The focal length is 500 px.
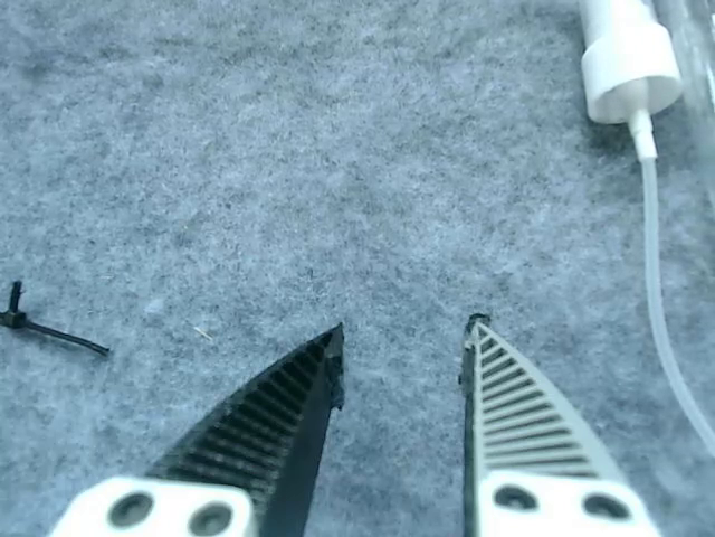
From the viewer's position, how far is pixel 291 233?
0.14 m

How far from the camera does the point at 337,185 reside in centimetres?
14.5

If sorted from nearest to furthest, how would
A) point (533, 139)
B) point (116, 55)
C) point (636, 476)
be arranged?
point (636, 476) → point (533, 139) → point (116, 55)

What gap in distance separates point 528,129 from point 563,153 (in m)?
0.01

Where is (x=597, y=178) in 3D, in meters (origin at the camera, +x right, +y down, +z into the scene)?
(0.065, -0.025, 0.139)

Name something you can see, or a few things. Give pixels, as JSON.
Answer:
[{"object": "black cable tie", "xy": [50, 331]}]

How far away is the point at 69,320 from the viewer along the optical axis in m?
0.14

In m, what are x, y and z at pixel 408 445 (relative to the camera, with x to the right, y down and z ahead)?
(0.012, 0.045, 0.128)

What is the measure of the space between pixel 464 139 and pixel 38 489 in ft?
0.48

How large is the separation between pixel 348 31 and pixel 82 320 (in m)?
0.12

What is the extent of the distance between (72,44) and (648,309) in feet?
0.63

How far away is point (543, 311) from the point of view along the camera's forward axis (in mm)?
132

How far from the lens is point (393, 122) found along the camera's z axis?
149mm

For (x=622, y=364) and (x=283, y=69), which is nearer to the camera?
(x=622, y=364)

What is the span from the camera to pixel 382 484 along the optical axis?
0.415 ft

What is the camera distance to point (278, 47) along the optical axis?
0.520 ft

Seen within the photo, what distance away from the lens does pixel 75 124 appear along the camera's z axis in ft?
0.52

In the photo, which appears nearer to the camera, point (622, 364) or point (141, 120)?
point (622, 364)
